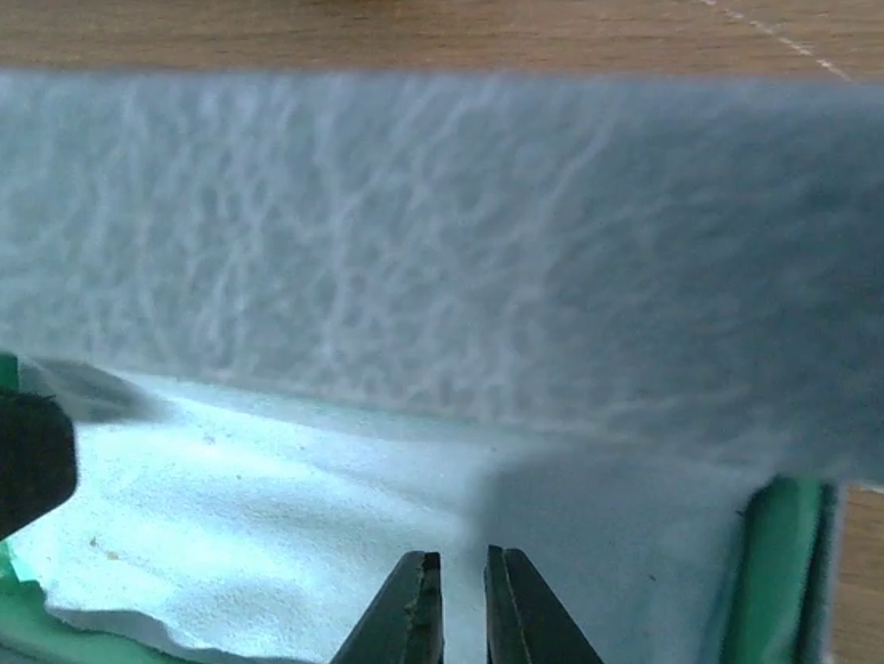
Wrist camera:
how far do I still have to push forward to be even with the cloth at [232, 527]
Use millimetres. 26
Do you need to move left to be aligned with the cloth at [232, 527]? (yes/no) yes
